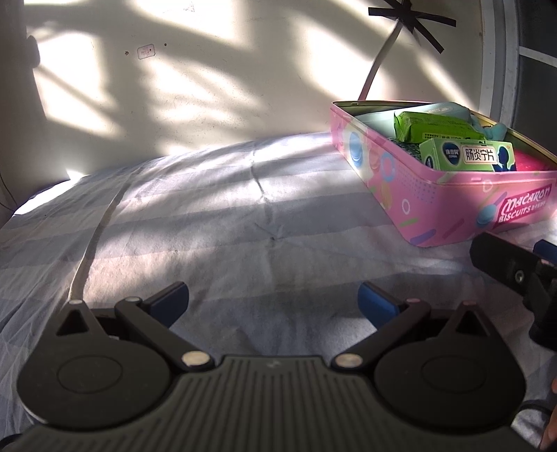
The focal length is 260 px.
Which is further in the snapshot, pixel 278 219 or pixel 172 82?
pixel 172 82

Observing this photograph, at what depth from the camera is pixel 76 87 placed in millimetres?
354

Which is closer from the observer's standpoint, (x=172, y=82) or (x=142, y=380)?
(x=142, y=380)

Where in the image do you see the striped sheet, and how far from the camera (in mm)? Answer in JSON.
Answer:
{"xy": [208, 226], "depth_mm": 255}

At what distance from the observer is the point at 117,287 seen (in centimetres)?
19.7

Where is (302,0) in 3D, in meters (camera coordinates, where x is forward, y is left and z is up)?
(0.326, -0.053, 0.387)

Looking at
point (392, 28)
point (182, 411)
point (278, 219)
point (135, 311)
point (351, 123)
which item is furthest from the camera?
point (392, 28)

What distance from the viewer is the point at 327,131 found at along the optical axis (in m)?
0.49

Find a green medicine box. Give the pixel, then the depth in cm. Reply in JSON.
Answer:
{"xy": [468, 156], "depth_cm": 18.0}

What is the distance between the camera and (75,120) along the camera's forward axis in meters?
0.40

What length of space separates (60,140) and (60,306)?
0.45 m

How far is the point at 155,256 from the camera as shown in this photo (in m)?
0.23

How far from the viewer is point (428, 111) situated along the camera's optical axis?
32.6 cm

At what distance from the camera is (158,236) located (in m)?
0.25

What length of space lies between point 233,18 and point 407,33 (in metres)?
0.34

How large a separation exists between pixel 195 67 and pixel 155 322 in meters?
0.45

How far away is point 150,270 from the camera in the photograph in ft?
0.69

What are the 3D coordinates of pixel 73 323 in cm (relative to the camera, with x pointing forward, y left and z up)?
(6.8, 7.1, -3.6)

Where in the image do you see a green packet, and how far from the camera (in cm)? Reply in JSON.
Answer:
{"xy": [434, 126], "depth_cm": 24.0}

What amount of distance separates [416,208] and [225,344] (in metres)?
0.17
